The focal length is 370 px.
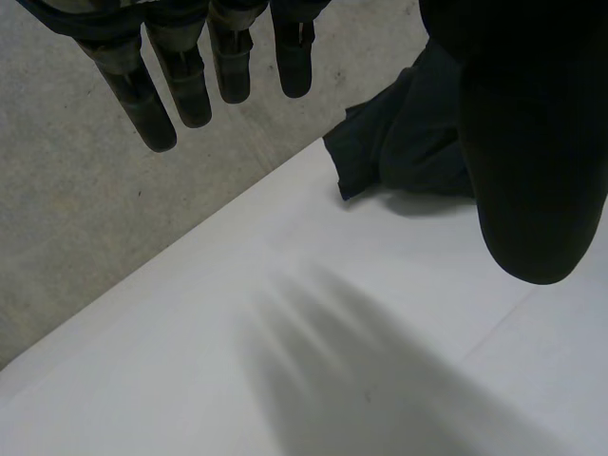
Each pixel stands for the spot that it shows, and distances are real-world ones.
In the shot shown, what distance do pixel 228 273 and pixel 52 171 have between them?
0.35 metres

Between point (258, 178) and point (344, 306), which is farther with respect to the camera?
point (258, 178)

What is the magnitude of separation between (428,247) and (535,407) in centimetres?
13.7

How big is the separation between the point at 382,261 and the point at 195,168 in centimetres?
44.5

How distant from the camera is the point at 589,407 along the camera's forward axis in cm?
14.3

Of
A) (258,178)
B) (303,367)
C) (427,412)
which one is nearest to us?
(427,412)

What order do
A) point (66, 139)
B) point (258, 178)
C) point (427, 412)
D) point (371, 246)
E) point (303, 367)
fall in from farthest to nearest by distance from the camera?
point (258, 178), point (66, 139), point (371, 246), point (303, 367), point (427, 412)

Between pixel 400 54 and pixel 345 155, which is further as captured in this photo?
pixel 400 54

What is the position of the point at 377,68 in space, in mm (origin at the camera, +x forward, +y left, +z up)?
(738, -145, 323)

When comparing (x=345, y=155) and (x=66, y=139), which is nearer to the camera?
(x=345, y=155)

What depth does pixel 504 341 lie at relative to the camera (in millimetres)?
183

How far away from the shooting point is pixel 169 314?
41.5 cm

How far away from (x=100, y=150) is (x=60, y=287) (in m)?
0.23

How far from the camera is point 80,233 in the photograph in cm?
58.7

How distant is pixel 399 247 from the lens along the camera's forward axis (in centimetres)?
29.5

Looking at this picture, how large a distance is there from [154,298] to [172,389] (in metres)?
0.21

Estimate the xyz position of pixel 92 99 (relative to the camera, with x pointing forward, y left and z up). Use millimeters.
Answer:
(554, 318, 198)

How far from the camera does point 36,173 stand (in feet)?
1.79

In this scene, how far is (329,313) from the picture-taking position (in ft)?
0.89

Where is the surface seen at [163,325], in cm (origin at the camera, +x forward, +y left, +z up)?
(39.9, 15.2, -10.1)

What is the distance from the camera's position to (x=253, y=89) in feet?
2.13

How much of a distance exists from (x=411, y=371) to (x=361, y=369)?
3.1cm

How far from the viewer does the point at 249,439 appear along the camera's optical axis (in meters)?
0.21
